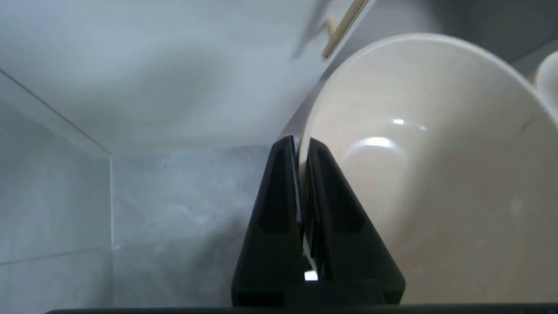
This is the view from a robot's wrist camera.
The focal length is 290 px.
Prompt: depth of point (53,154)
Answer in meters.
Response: approx. 0.48 meters

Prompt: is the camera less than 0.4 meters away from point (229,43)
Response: yes

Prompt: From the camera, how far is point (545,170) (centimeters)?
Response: approx. 14 centimeters

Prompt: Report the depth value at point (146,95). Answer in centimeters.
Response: approx. 39 centimeters

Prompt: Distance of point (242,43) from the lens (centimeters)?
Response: approx. 31 centimeters

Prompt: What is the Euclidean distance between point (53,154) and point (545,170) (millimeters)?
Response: approx. 615 millimeters

